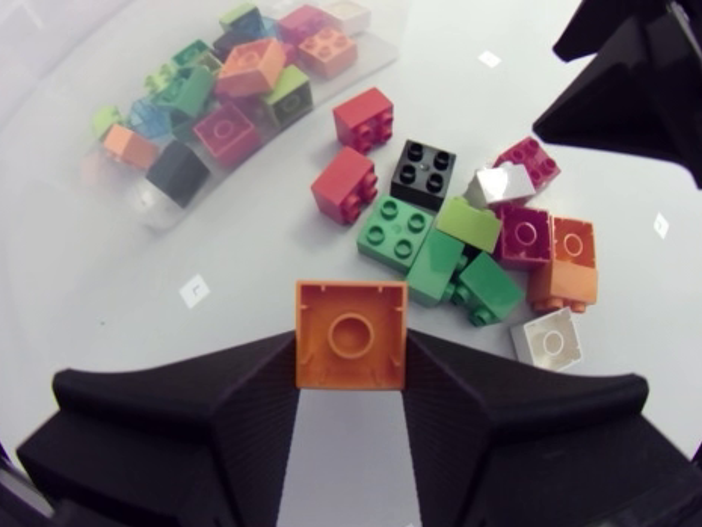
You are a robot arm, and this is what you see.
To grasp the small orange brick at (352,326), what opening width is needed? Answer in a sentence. To grasp the small orange brick at (352,326), the gripper must open about 3.2 cm.
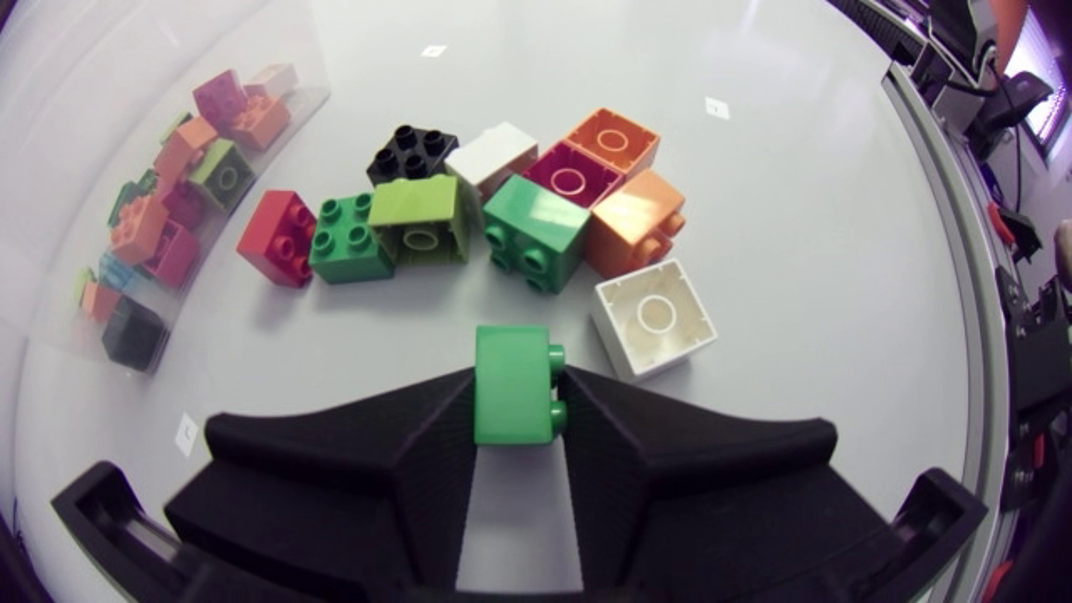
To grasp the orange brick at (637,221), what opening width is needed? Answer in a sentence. To grasp the orange brick at (637,221), the gripper must open about 2.7 cm.
